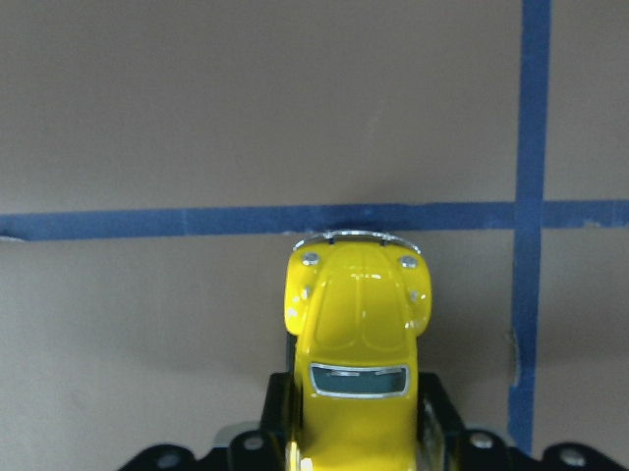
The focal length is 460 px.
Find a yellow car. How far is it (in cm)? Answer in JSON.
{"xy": [359, 296], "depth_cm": 13.4}
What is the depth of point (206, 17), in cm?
15.3
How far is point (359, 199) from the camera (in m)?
0.162
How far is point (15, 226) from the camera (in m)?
0.162
